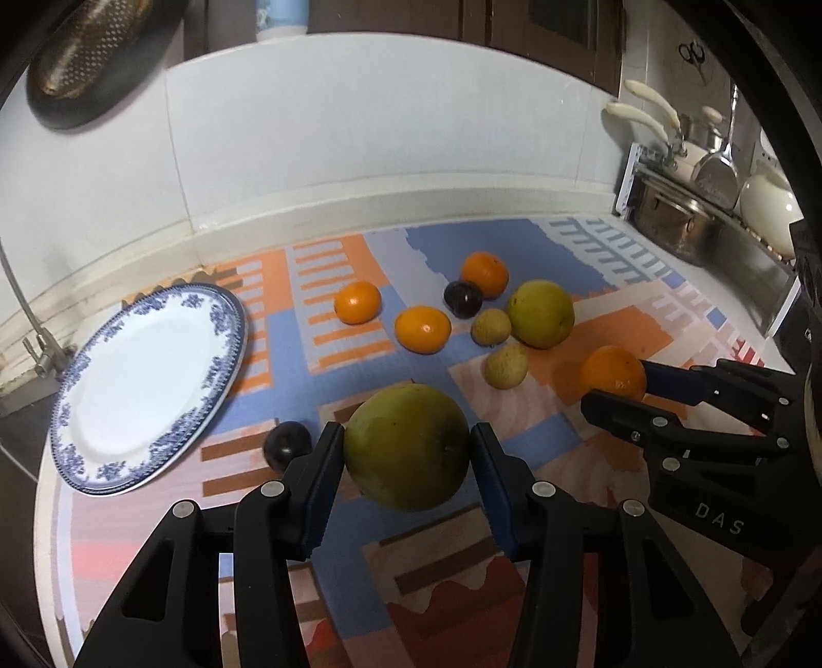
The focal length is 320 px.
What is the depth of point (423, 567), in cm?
11.8
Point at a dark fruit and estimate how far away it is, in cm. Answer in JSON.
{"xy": [289, 439], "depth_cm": 14.2}
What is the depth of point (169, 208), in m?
0.252
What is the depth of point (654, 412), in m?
0.103
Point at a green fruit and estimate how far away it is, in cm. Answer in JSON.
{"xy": [406, 439], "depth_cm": 9.5}
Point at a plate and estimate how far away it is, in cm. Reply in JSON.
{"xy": [141, 390], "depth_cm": 17.6}
